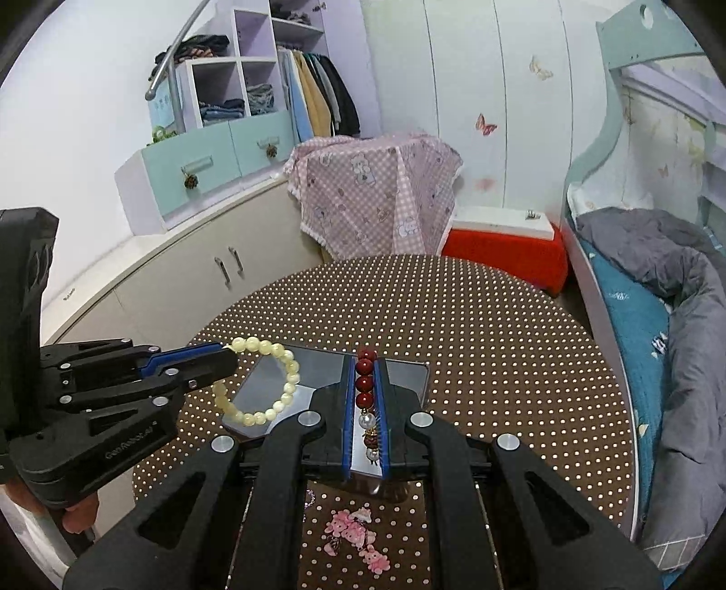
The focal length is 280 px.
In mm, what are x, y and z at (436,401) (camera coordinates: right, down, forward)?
(69, 97, 240)

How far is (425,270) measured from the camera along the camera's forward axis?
42.0 cm

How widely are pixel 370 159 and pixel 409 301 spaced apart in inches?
29.14

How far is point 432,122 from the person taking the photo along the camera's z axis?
1.316 metres

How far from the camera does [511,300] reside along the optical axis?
0.332 meters

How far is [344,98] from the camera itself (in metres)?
1.229

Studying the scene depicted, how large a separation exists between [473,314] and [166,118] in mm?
1173

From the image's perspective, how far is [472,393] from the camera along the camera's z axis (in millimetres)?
240

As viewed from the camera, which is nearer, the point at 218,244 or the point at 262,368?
the point at 262,368

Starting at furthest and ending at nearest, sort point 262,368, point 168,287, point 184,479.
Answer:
1. point 168,287
2. point 262,368
3. point 184,479

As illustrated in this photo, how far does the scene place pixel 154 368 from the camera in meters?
0.115

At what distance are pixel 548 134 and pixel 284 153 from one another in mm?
1353

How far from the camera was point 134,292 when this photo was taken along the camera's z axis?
0.558 metres

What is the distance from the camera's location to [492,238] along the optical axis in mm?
1245

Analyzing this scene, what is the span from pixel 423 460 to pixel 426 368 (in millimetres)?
135

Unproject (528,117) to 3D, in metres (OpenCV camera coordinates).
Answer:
(0.880, -0.946, 1.067)

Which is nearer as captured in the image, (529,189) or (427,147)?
(427,147)

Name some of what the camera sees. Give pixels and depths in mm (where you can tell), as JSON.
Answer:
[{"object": "pale yellow bead bracelet", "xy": [281, 385]}, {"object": "open silver tin box", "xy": [409, 370], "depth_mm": 199}, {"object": "dark red bead bracelet", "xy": [364, 384]}]
